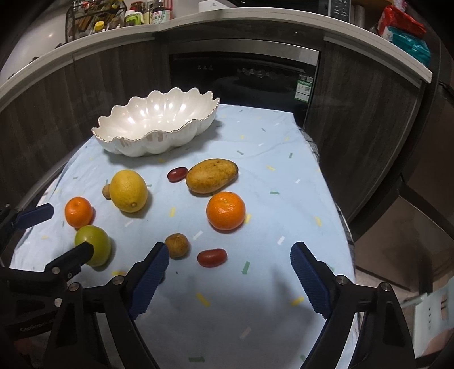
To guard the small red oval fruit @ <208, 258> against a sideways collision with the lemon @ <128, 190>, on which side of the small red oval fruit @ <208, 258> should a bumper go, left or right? Left
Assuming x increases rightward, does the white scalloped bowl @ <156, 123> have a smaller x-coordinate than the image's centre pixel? Yes
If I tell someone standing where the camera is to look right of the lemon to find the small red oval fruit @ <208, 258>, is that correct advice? Yes
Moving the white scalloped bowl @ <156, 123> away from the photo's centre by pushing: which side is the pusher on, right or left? Right
